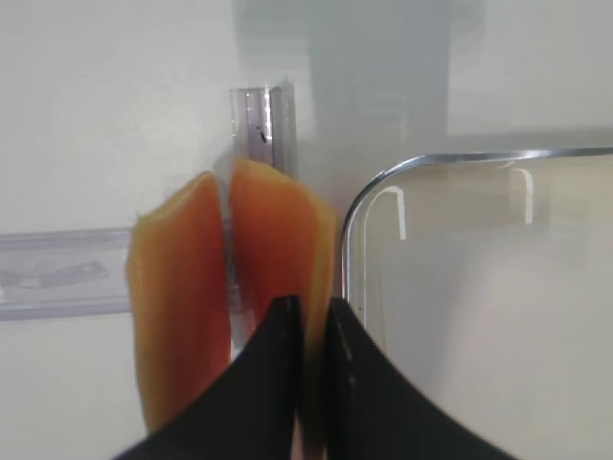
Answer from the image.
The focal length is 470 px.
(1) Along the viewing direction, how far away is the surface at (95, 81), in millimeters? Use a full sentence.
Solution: In camera coordinates, the surface at (95, 81) has a depth of 163 mm.
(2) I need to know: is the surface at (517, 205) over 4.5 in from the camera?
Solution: yes
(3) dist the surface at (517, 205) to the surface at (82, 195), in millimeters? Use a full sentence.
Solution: The surface at (82, 195) lies at a distance from the surface at (517, 205) of about 166 mm.
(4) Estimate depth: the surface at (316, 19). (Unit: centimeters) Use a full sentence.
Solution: The surface at (316, 19) has a depth from the camera of 16.1 cm.
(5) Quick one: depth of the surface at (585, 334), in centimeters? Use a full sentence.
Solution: In camera coordinates, the surface at (585, 334) has a depth of 20.4 cm.
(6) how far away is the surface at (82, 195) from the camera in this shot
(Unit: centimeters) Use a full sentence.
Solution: Seen from the camera, the surface at (82, 195) lies at a depth of 17.3 cm.
